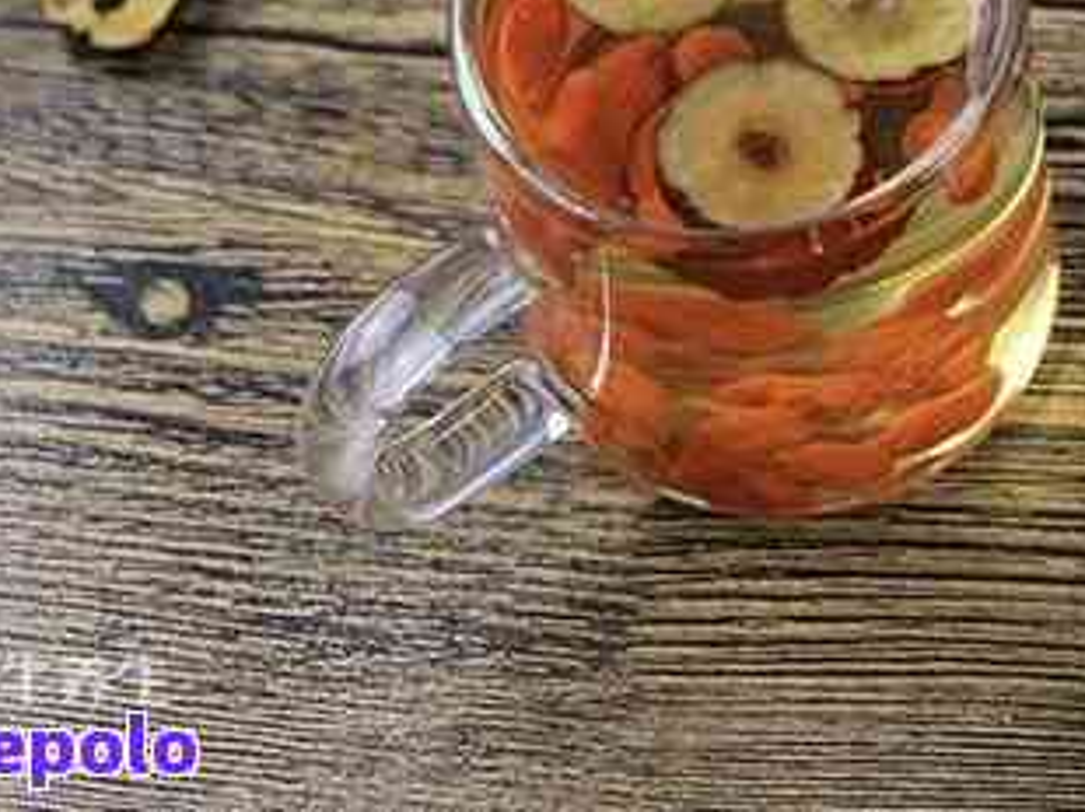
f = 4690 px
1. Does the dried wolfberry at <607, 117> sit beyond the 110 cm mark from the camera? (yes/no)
no
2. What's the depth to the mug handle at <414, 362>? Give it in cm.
55.9 cm
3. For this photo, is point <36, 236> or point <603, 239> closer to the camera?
point <603, 239>
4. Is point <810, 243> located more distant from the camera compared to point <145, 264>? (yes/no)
no
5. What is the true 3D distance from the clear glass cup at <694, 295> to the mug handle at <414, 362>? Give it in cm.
3.7 cm
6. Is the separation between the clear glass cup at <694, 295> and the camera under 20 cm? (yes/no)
no
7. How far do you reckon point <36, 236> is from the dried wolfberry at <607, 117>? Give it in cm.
10.9 cm
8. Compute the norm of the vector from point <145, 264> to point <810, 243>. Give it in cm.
12.5 cm
